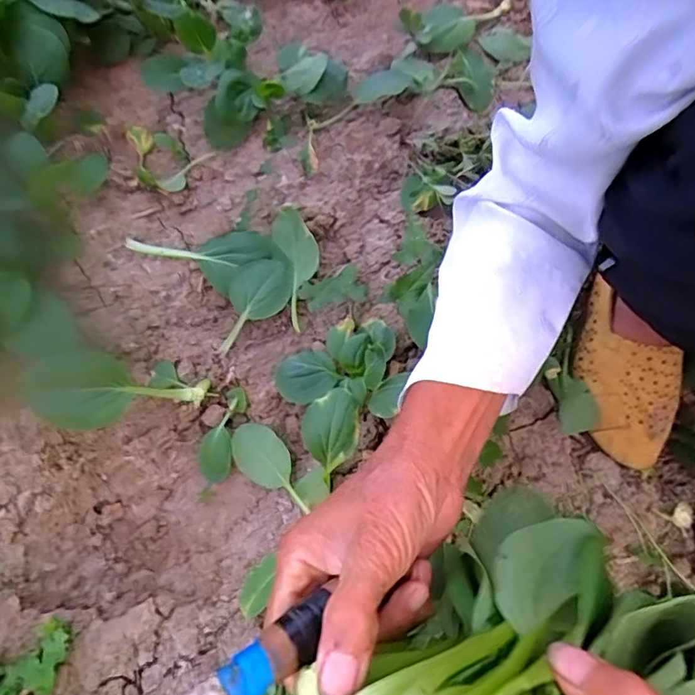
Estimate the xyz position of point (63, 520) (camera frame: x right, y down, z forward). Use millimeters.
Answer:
(-275, 167, 486)

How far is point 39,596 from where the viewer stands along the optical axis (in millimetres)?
459

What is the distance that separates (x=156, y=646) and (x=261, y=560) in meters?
0.109

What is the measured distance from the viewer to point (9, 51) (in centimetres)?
52.9

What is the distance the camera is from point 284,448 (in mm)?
506

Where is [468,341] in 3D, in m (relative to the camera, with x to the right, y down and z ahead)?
(0.072, -0.004, 0.300)

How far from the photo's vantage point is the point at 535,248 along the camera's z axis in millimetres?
300

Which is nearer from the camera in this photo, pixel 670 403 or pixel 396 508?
pixel 396 508

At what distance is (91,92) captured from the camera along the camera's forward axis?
0.635 meters

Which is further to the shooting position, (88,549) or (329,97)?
(329,97)

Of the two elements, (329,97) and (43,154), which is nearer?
(43,154)

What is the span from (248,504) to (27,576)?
208 mm

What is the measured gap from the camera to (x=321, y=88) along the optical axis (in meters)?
0.582

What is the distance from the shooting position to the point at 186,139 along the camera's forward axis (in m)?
0.621

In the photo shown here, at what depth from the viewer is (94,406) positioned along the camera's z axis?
0.456m

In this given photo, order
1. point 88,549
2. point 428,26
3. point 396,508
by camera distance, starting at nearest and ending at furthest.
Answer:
point 396,508
point 88,549
point 428,26

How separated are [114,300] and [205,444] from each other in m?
0.188

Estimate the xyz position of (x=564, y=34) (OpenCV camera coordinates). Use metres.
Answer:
(0.097, -0.139, 0.224)

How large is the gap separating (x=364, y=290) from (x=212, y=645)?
350mm

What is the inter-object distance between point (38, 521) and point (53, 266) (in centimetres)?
26.1

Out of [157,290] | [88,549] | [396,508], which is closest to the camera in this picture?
[396,508]

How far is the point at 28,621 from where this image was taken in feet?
1.430

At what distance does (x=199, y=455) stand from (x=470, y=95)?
0.528m
